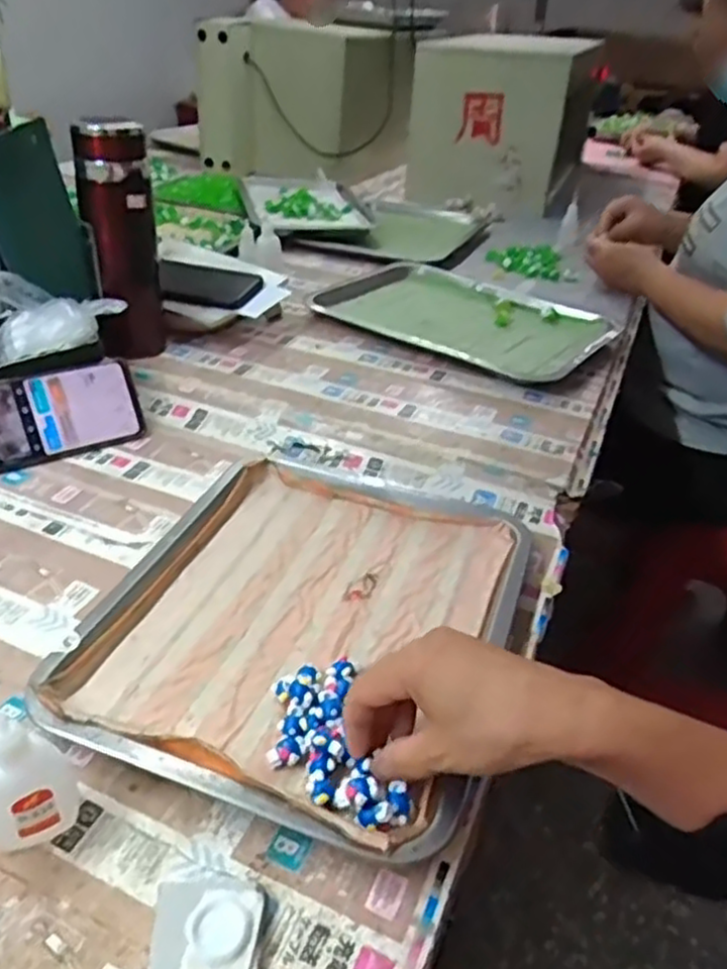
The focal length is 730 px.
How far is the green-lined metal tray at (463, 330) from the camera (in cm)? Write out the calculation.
Edges: (330, 287), (585, 361)
Real span ≈ 34.1 cm
Apparent span = sqrt((585 - 330)^2 + (361 - 287)^2) = 266 px
Depth = focal length * real span / apparent span = 730 * 34.1 / 266 = 93.6 cm
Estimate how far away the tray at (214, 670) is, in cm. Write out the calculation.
Edges: (31, 676), (457, 827)
Real span ≈ 32.9 cm
Apparent span = sqrt((457 - 31)^2 + (827 - 676)^2) = 452 px
Depth = focal length * real span / apparent span = 730 * 32.9 / 452 = 53.1 cm
